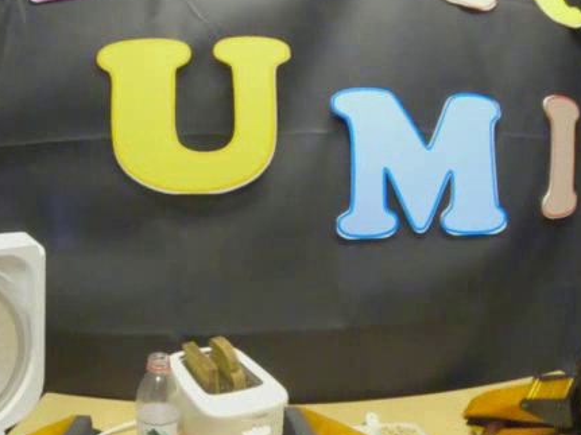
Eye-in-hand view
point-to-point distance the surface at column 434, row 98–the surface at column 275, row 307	56.9 cm
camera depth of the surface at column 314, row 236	80.6 cm
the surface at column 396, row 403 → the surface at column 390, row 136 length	61.3 cm
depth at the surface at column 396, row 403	82.0 cm
